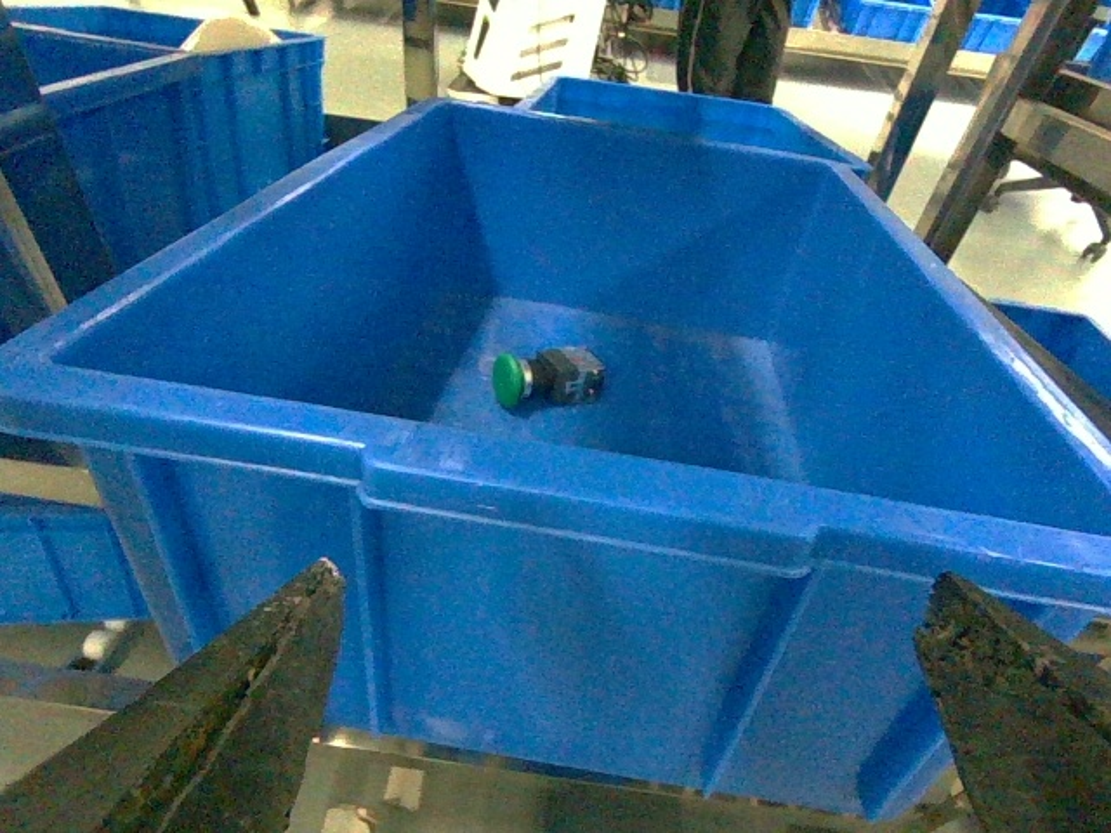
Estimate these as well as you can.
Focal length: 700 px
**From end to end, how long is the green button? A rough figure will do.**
about 82 mm

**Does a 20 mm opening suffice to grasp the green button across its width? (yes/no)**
no

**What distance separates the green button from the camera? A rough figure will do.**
about 510 mm

